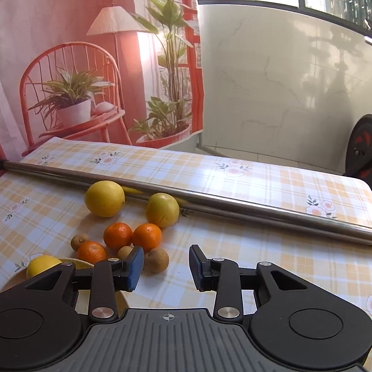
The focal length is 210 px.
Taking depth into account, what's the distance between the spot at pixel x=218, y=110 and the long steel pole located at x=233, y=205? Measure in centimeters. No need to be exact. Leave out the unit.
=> 112
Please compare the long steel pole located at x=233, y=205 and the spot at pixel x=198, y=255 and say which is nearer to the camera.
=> spot at pixel x=198, y=255
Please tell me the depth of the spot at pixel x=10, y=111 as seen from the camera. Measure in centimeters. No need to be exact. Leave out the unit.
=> 52
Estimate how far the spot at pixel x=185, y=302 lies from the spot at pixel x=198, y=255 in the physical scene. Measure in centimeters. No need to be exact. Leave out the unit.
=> 13
